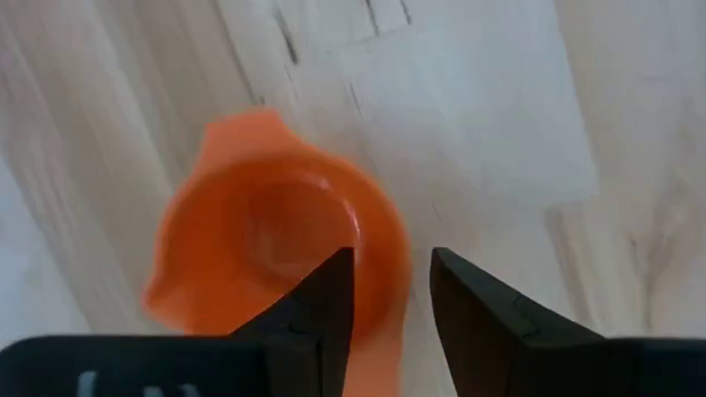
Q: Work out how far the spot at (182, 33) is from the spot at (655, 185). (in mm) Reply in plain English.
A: I get 163 mm.
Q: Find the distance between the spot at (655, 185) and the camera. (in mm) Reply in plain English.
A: Estimated at 122 mm.
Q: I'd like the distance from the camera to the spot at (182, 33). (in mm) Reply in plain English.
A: Estimated at 113 mm.
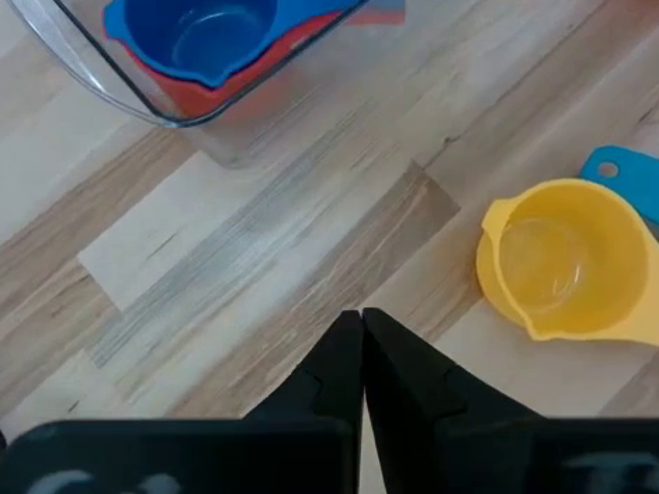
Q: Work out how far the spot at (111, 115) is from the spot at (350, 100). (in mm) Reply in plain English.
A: I get 146 mm.
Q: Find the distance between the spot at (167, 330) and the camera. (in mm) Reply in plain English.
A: Estimated at 255 mm.
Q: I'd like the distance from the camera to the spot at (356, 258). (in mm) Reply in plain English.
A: Estimated at 262 mm.
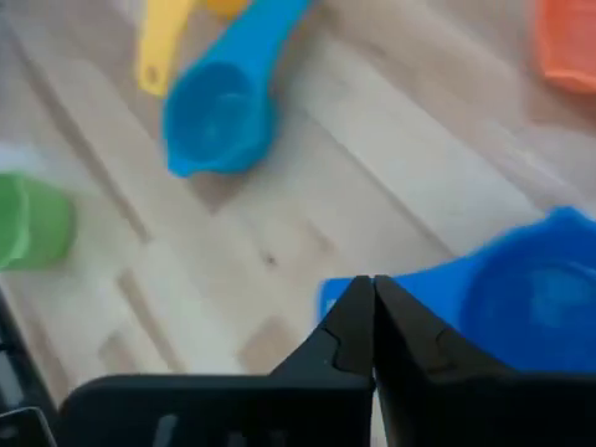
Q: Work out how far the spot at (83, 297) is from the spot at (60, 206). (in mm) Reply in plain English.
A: I get 72 mm.
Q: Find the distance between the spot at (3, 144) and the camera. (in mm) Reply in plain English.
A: Estimated at 366 mm.
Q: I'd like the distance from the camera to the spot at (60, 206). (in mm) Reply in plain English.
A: Estimated at 315 mm.
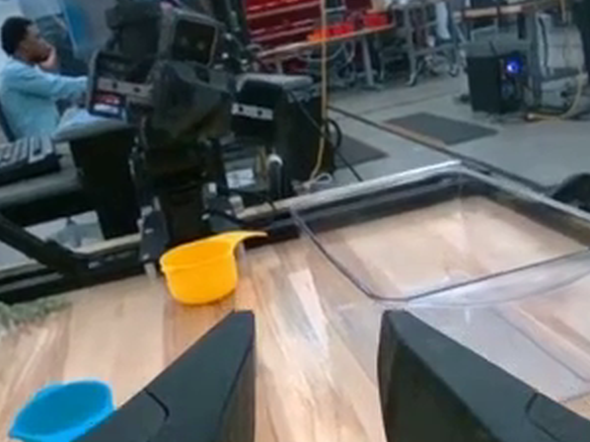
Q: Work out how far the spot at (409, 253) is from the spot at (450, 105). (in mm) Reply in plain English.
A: I get 4866 mm.
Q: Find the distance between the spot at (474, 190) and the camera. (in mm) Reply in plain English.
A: Estimated at 805 mm.
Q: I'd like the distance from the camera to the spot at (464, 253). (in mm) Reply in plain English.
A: Estimated at 642 mm.
